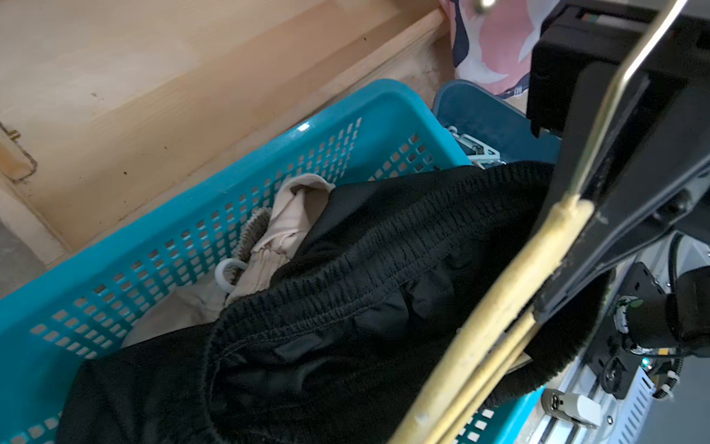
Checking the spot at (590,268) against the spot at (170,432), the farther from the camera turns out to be the spot at (170,432).
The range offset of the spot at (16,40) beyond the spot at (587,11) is 14 centimetres.
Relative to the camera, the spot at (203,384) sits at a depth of 19 centimetres.
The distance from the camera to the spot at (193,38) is 34 centimetres.
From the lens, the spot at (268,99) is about 35 centimetres away.
